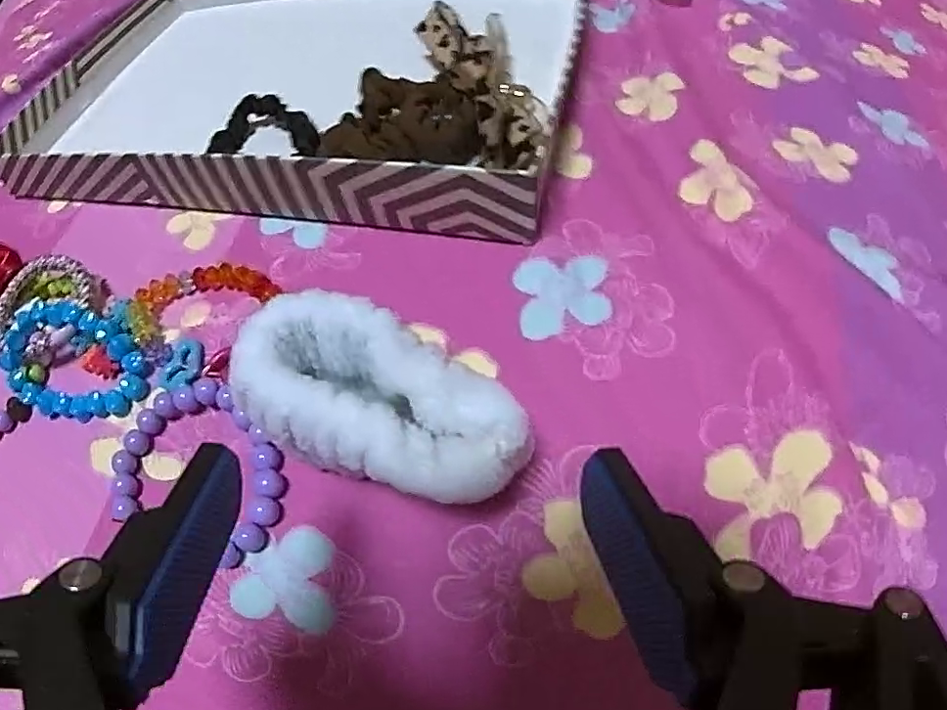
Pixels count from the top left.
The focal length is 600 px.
- If the white fluffy scrunchie at 379,401 and the black scrunchie at 257,123 were towed in a line straight toward the camera, would the white fluffy scrunchie at 379,401 be in front?
= yes
- A caption banner slides in from one edge of the photo. From which edge, top or bottom, must it come to cover the black scrunchie at 257,123 before the white fluffy scrunchie at 379,401?
= top
